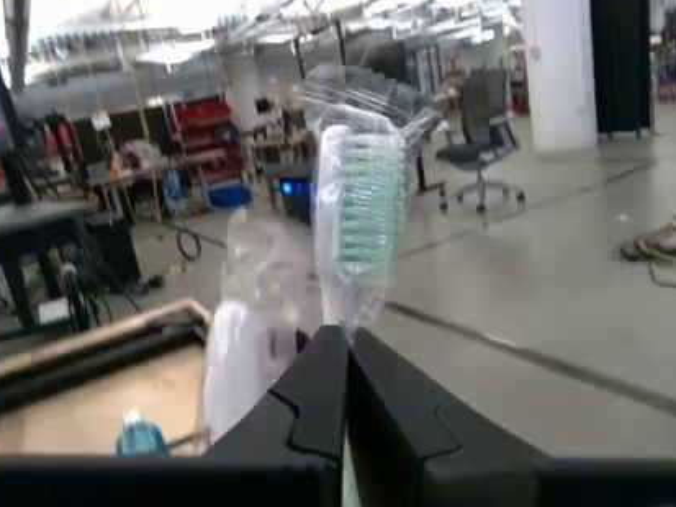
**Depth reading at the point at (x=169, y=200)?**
18.1 ft

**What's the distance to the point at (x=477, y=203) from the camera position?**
15.2 ft

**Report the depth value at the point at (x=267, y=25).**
17.9 ft

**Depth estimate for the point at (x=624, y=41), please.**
17.4 ft

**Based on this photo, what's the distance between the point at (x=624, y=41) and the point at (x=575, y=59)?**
1.7 ft

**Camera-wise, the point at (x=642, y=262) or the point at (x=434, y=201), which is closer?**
the point at (x=642, y=262)

